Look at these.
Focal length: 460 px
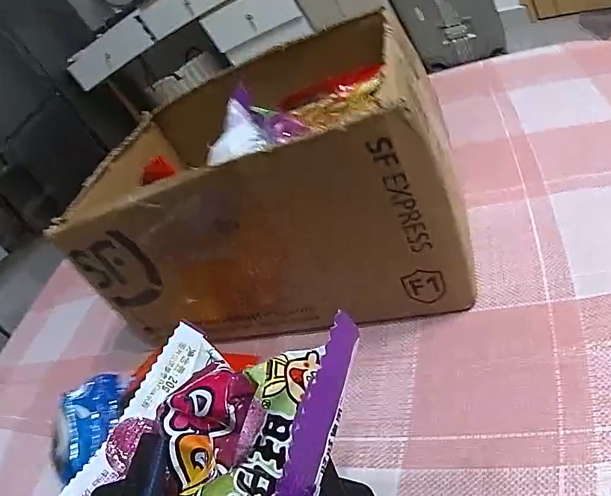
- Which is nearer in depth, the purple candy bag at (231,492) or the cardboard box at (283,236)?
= purple candy bag
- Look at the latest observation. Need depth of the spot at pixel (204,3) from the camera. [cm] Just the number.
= 181.9
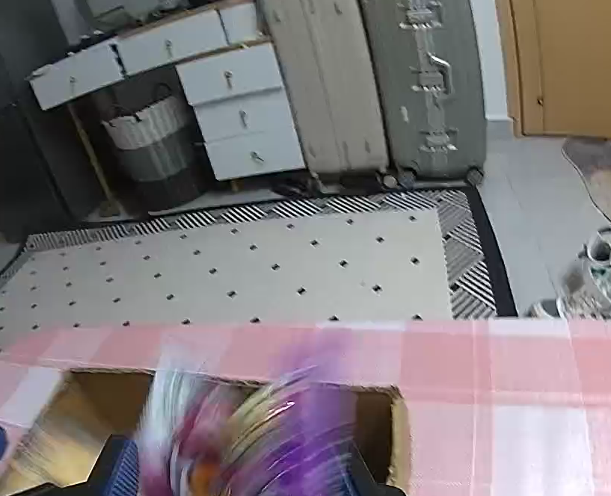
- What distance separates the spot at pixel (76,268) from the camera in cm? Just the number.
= 189.4
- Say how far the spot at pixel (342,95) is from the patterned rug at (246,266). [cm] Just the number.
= 79.3
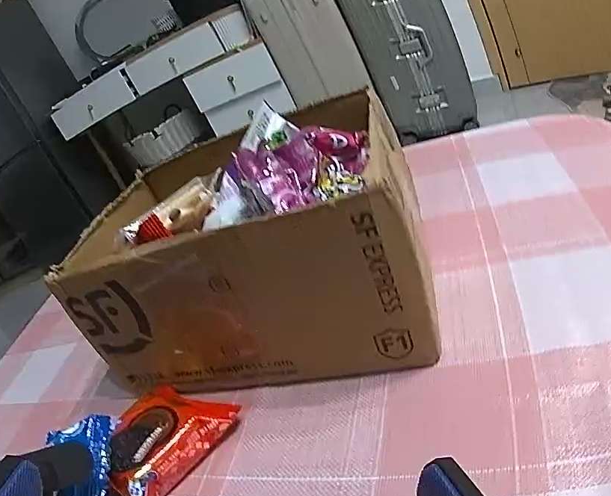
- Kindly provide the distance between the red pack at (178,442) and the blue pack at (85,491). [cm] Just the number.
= 6.1
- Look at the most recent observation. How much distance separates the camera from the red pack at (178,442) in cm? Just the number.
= 23.3
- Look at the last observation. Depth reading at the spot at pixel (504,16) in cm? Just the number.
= 211.5
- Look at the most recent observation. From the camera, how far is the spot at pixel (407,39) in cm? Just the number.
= 177.4
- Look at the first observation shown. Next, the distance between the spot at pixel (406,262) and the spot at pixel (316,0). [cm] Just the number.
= 188.8
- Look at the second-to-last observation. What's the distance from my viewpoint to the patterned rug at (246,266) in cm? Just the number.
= 163.6
